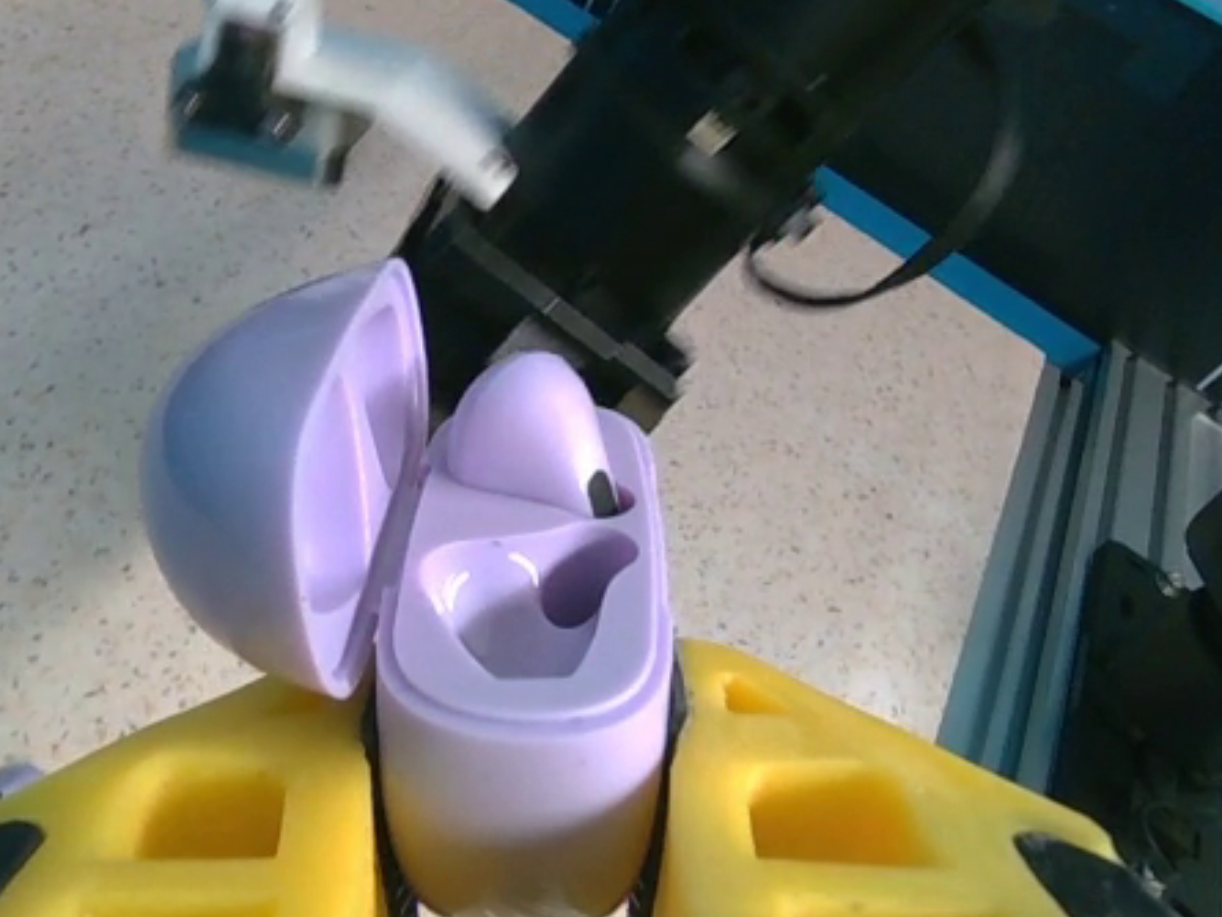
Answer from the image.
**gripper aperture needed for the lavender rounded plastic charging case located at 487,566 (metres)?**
0.045

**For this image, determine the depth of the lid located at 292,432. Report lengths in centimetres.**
6.9

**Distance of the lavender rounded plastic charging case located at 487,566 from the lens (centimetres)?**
7.8

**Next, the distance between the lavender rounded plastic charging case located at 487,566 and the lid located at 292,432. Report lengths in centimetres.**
1.9

